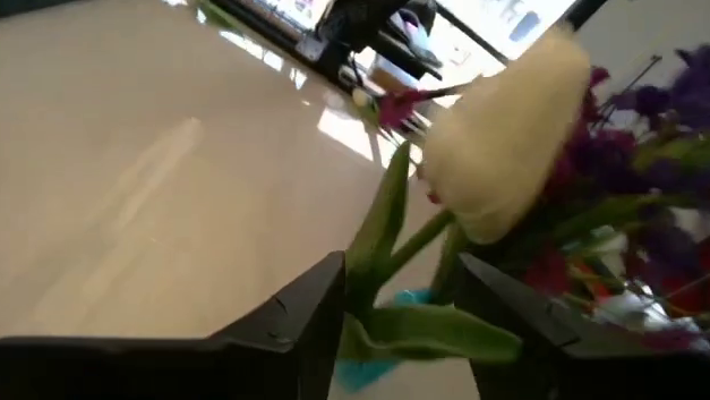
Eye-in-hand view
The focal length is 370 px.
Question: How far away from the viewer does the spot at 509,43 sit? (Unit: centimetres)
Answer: 326.6

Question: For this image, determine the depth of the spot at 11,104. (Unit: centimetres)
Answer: 37.5

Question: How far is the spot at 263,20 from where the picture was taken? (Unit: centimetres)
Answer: 83.8

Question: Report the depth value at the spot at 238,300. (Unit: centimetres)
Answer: 38.6

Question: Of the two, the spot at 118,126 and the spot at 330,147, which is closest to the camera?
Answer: spot at 118,126

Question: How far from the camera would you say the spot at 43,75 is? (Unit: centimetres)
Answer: 41.9

